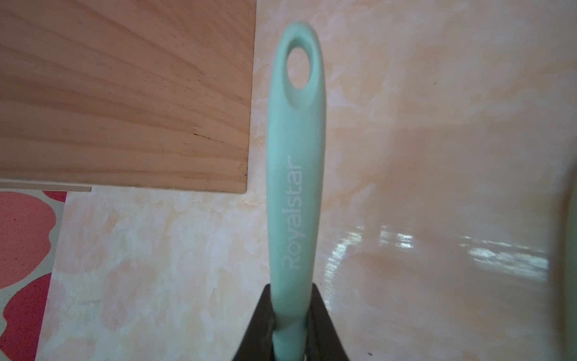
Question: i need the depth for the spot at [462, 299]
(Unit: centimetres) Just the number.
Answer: 10.5

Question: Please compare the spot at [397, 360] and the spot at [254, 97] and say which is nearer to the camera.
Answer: spot at [397, 360]

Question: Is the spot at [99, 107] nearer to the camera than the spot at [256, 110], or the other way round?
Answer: spot at [99, 107]

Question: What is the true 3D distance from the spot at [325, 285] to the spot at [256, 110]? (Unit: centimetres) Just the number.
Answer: 13.5

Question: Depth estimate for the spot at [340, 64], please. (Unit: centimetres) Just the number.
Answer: 14.9

